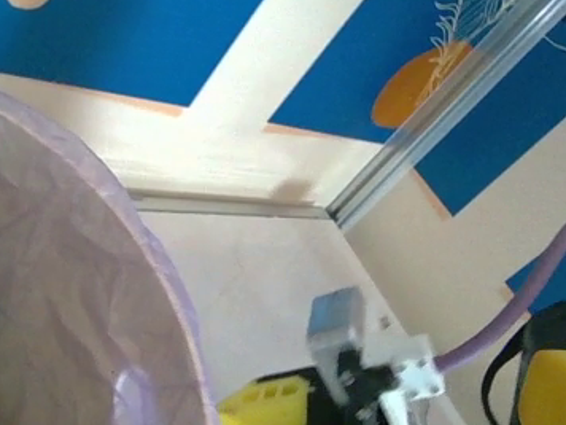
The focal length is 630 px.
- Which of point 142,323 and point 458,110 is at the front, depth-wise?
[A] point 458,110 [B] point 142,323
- B
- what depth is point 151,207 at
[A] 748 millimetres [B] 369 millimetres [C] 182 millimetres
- A
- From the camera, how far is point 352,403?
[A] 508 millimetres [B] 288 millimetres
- B
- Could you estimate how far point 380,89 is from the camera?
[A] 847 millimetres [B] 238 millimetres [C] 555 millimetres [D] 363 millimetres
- A
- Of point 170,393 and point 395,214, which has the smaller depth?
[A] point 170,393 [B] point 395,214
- A
